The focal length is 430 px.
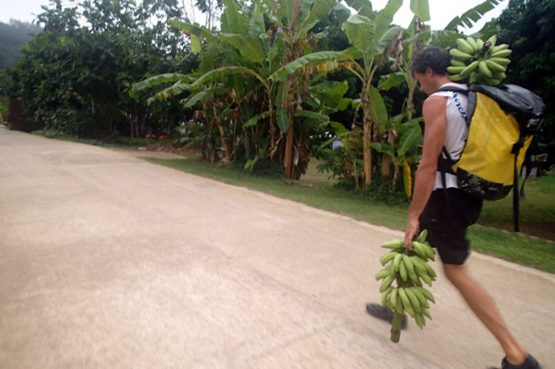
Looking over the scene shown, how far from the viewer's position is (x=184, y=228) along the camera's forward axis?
17.2 ft

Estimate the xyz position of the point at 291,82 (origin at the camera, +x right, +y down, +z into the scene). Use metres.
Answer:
(0.30, -2.20, 9.27)

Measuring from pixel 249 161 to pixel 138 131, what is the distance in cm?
1457

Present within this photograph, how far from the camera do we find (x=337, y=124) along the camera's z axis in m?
9.54

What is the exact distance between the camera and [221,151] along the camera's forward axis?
44.4 feet

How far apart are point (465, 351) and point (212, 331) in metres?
1.60

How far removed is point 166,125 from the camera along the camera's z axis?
2283 cm

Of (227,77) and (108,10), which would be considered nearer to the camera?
(227,77)

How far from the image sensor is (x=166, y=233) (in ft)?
16.4

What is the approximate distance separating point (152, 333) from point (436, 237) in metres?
1.85

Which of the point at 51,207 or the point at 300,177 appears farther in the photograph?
the point at 300,177

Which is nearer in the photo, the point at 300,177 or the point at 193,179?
the point at 193,179

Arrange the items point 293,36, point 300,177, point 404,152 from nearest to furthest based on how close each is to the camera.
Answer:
point 404,152
point 293,36
point 300,177

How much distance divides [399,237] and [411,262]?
291 centimetres

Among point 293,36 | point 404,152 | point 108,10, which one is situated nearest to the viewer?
point 404,152

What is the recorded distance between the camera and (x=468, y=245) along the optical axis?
2510 millimetres

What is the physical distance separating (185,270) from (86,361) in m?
1.46

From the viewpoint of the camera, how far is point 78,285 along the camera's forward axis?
3449 mm

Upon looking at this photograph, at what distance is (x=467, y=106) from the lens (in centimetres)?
236

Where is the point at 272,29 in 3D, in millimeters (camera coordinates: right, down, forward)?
(-113, -3388, 9367)

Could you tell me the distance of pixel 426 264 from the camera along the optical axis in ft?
8.27

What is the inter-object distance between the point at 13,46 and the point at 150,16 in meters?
54.0

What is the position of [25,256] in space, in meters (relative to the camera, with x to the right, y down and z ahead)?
(-2.41, 0.69, 4.10)
